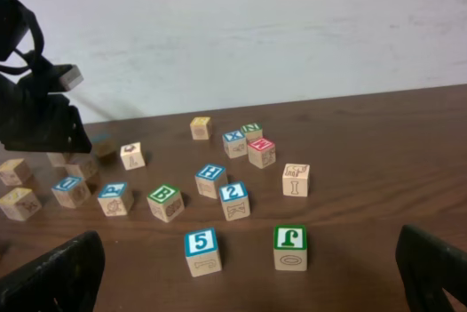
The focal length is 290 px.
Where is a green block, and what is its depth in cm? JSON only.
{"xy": [289, 235], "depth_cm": 27.2}
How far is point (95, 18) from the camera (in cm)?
53.1
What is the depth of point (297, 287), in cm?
25.8
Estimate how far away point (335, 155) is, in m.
0.431
